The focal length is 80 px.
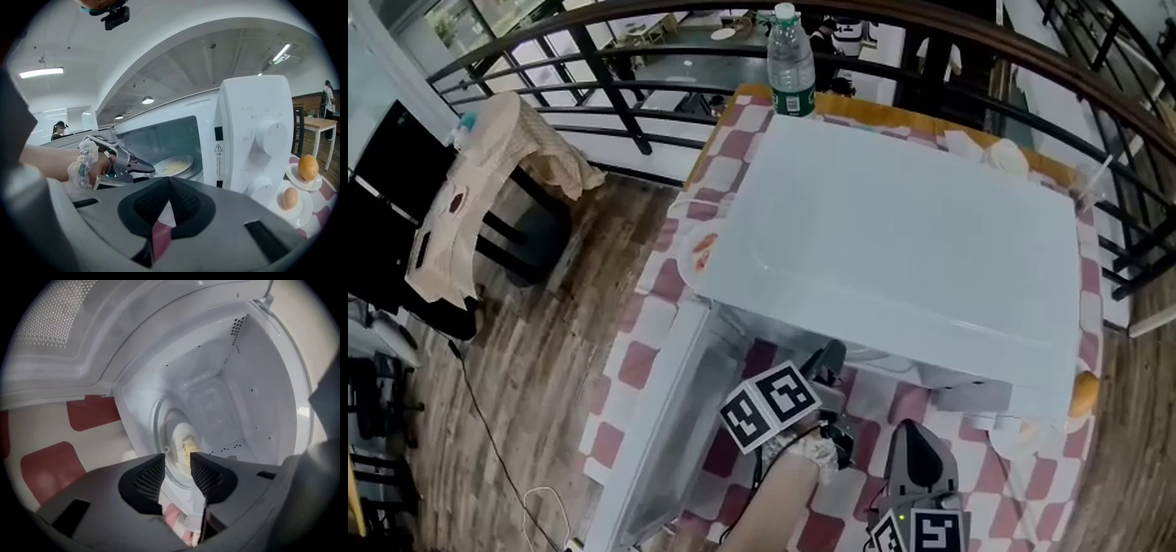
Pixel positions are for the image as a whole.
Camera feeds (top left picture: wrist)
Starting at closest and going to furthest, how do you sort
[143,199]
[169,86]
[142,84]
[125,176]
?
[143,199], [125,176], [142,84], [169,86]

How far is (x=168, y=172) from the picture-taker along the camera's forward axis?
0.25 meters

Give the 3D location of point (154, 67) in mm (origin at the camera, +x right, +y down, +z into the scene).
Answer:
(-531, -2416, 2334)

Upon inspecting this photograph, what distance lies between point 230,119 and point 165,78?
3833 millimetres

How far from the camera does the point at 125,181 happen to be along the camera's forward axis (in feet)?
0.34

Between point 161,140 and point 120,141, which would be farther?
point 161,140

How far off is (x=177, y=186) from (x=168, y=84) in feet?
14.13

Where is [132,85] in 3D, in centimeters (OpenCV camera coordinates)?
(-163.5, -220.6, 300.4)

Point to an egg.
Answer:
(289, 198)

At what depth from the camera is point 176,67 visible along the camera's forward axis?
2.49 metres

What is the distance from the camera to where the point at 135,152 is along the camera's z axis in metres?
0.35

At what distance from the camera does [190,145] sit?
410 mm

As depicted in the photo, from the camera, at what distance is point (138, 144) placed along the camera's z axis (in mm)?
374

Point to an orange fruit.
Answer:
(308, 166)

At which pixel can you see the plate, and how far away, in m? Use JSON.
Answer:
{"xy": [173, 165], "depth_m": 0.280}

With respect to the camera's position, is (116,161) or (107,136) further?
(107,136)

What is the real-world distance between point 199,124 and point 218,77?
466.5 cm

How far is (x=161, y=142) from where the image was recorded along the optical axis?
1.596 feet

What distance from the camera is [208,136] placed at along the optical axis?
0.402 ft

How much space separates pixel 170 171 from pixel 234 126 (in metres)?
0.23
